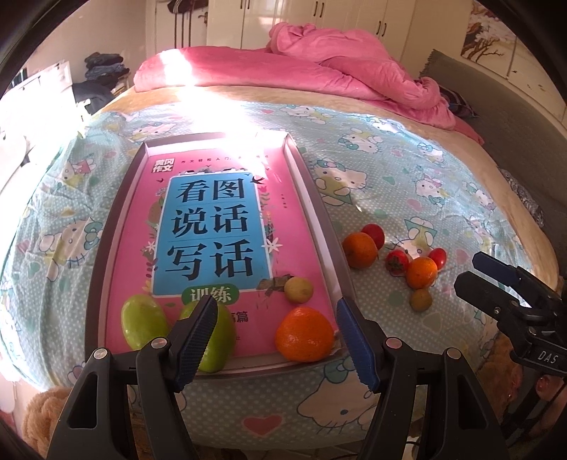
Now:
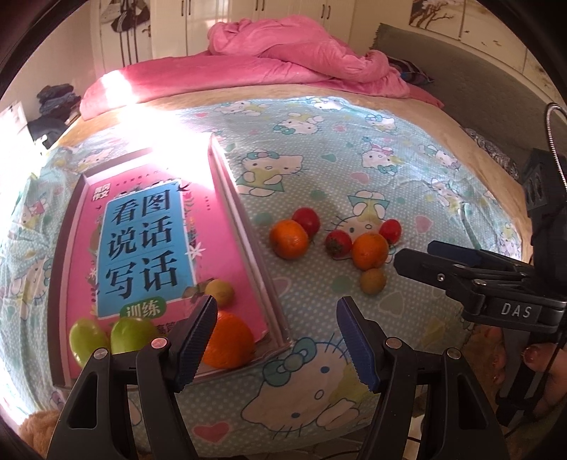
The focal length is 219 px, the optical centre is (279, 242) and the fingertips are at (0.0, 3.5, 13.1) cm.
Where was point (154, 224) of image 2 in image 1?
[228, 210]
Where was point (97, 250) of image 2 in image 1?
[157, 224]
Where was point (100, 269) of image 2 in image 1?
[161, 245]
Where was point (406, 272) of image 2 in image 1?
[465, 297]
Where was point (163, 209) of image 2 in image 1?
[237, 197]
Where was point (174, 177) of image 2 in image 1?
[247, 167]
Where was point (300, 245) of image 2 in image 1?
[371, 258]
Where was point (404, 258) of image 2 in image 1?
[462, 283]
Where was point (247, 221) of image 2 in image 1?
[329, 226]
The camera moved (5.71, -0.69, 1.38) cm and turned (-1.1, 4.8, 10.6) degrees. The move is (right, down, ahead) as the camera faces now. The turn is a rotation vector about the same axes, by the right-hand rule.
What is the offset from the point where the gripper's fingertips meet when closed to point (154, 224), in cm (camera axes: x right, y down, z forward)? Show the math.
Match in image 1: (228, 210)
Lens distortion: too large to triangulate
Depth ≈ 21.5 cm
Right of the camera ≈ -13.8 cm
Down from the camera ≈ -2.0 cm
From the fingertips = (right, down, depth) - fingertips = (-13.8, -2.0, 21.5) - (0.0, 3.5, 13.1) = (-13.8, -5.5, 8.4) cm
Would the fingertips close on that exact spot? no
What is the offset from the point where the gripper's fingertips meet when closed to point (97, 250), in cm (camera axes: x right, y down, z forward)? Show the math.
Match in image 1: (157, 224)
Lens distortion: too large to triangulate
Depth ≈ 18.6 cm
Right of the camera ≈ -20.8 cm
Down from the camera ≈ 0.9 cm
From the fingertips = (right, down, depth) - fingertips = (-20.8, 0.9, 18.6) - (0.0, 3.5, 13.1) = (-20.8, -2.6, 5.5) cm
Would the fingertips close on that exact spot? no
